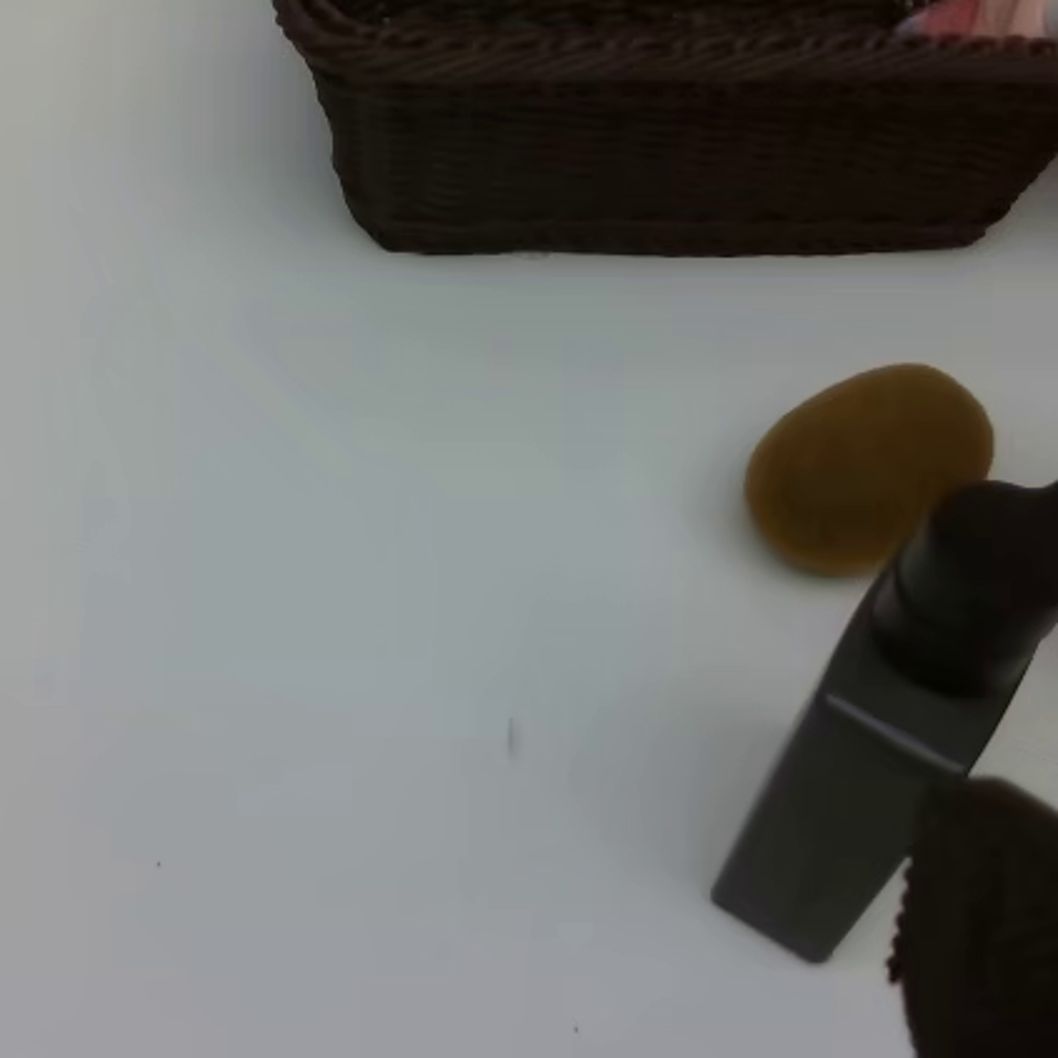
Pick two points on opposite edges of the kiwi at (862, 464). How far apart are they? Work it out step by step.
Actual span ~ 7.9 cm
Edges: (768, 546), (958, 383)
Span in pixels = sqrt((958 - 768)**2 + (546 - 383)**2) = 250 px
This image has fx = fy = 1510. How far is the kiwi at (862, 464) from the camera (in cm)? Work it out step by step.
Depth = focal length * actual span / span in pixels = 1510 * 7.9 / 250 = 47.7 cm
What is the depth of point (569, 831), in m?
0.447
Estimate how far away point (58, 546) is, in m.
0.508
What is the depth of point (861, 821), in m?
0.110
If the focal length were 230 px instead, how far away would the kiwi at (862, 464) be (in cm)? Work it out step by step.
Depth = focal length * actual span / span in pixels = 230 * 7.9 / 250 = 7.3 cm
